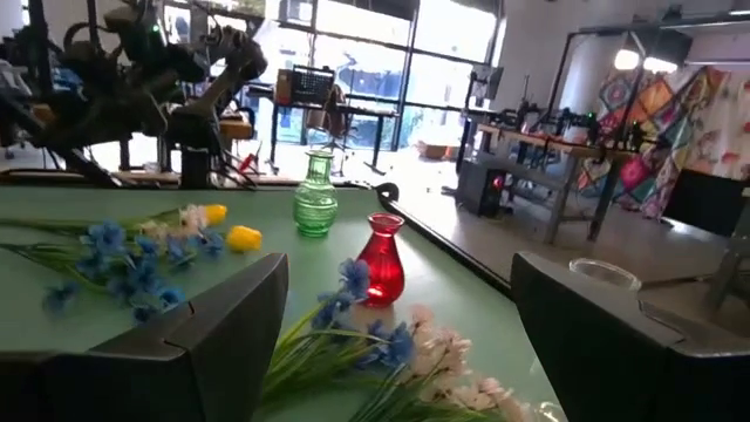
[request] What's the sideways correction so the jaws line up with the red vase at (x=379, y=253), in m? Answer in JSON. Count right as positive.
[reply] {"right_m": -0.004}
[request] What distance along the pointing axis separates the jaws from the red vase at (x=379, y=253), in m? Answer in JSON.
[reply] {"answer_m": 0.305}
